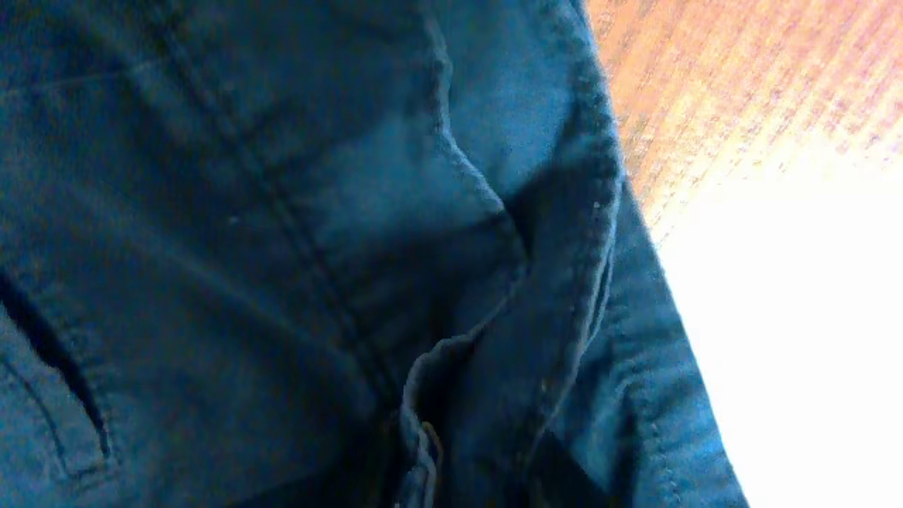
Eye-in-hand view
The blue garment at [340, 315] lies roughly 0.03 m from the fingertips.
